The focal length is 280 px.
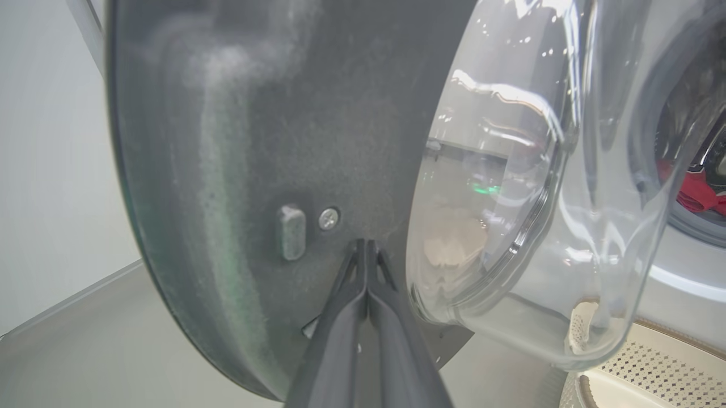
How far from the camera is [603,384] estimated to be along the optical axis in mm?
486

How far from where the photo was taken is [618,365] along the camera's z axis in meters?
0.47
